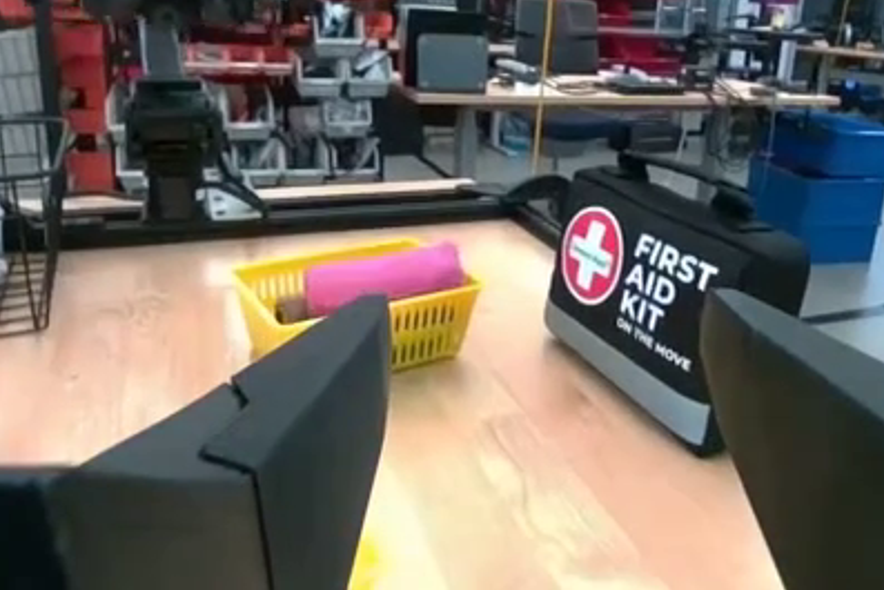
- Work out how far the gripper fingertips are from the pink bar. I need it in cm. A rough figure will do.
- Roughly 39 cm.
